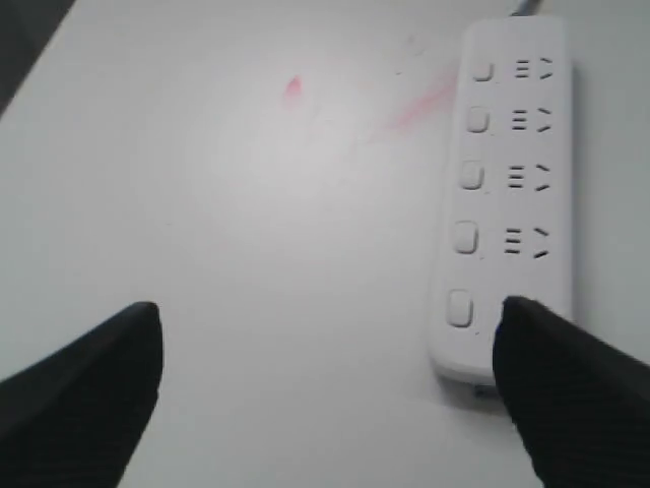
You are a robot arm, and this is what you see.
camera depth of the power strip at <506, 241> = 26.6 centimeters
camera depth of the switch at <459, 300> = 25.8 centimeters
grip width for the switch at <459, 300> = 1.2 centimeters
